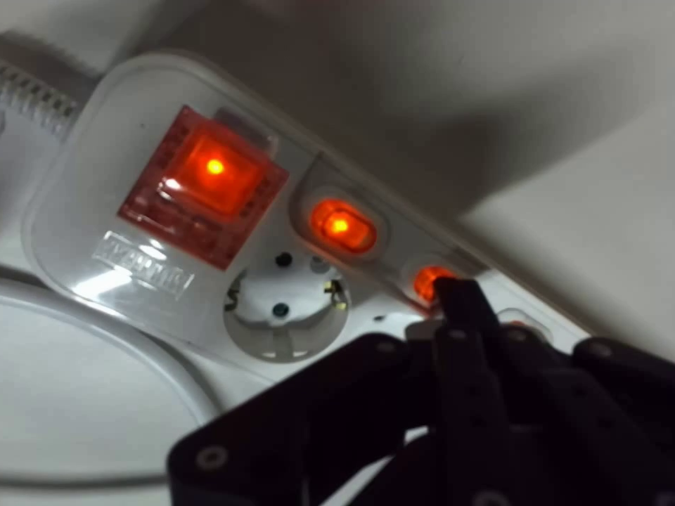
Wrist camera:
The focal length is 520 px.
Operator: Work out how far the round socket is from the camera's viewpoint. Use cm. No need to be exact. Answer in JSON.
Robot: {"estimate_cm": 18}
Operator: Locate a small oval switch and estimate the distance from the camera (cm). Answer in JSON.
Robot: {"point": [344, 225], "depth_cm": 15}
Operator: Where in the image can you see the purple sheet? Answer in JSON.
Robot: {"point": null}
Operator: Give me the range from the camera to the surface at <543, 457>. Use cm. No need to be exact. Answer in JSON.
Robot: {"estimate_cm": 9}
